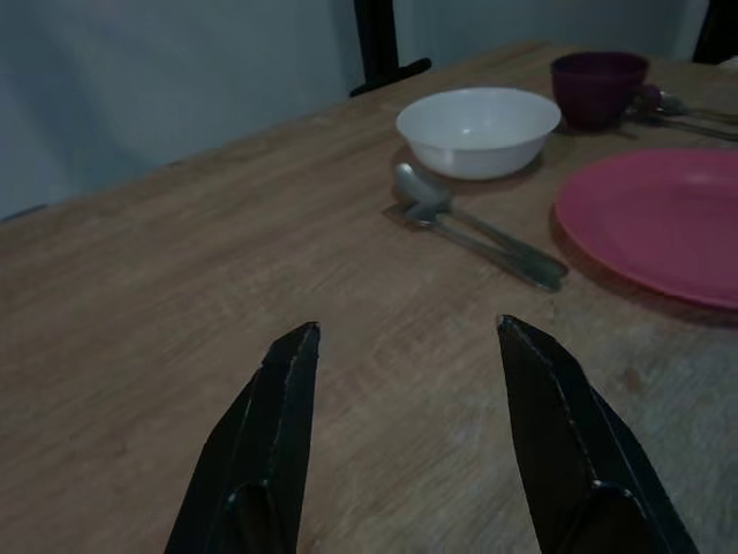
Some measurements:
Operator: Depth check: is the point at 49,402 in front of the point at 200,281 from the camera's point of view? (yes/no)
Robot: yes
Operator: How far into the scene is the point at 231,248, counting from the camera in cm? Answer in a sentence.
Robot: In this image, the depth of the point at 231,248 is roughly 39.6 cm.
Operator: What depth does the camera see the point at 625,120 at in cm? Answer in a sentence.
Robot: The distance between the camera and the point at 625,120 comes out to 50.1 cm.
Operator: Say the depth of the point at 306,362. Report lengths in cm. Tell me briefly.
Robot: The depth of the point at 306,362 is 9.6 cm.
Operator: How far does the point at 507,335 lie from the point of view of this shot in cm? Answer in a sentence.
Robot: The range from the camera to the point at 507,335 is 10.4 cm.
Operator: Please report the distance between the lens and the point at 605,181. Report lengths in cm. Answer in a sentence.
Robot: Measured from the camera, the point at 605,181 is 39.4 cm away.
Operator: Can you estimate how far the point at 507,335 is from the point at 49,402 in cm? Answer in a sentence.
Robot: The point at 507,335 lies at a distance from the point at 49,402 of about 30.4 cm.
